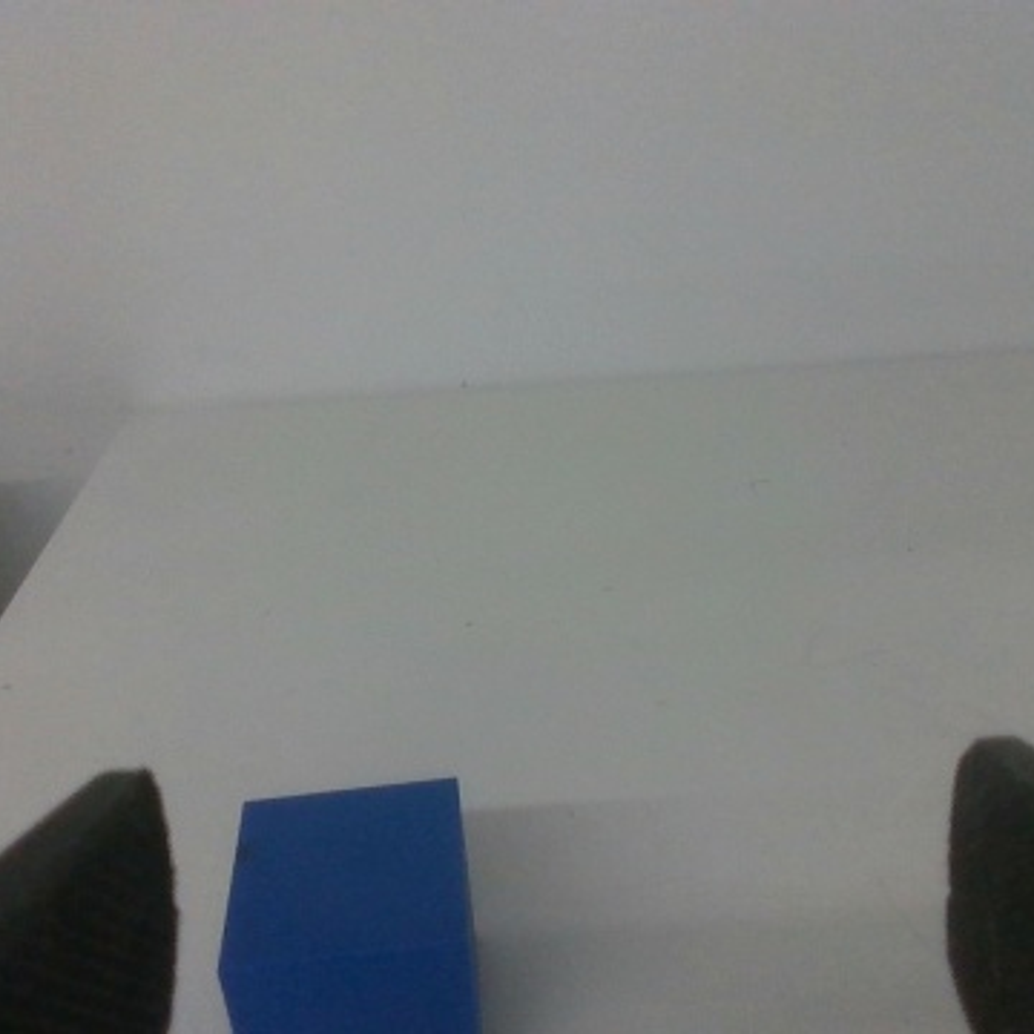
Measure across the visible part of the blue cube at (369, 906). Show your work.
Actual span: about 5.2 cm
Edges: (228, 906), (469, 906)
Span in pixels = 469 - 228 = 241 px
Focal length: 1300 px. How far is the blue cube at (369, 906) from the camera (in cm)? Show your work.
Distance from the camera = focal length * actual span / span in pixels = 1300 * 5.2 / 241 = 28.0 cm
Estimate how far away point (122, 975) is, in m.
0.107
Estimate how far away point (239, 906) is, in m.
0.280
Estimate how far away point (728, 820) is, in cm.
36.7
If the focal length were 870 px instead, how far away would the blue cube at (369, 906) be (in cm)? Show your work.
Distance from the camera = focal length * actual span / span in pixels = 870 * 5.2 / 241 = 18.8 cm
